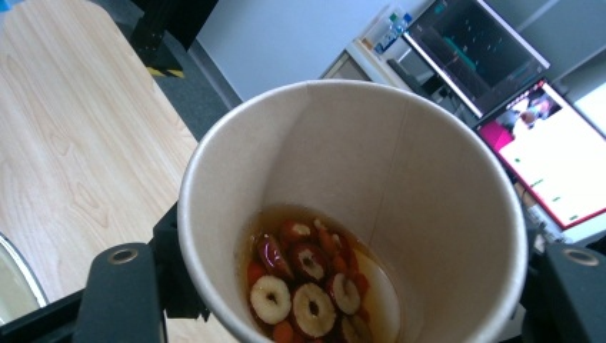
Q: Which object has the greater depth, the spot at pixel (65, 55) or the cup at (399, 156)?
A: the spot at pixel (65, 55)
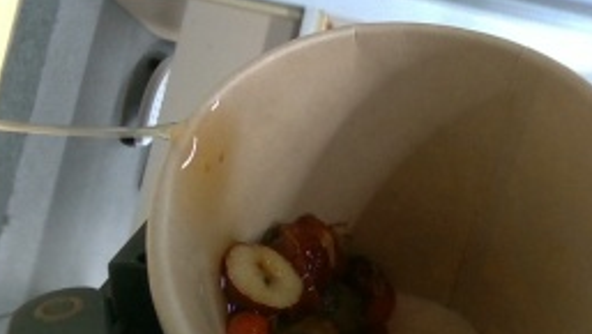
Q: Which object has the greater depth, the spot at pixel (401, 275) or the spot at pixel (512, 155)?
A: the spot at pixel (401, 275)
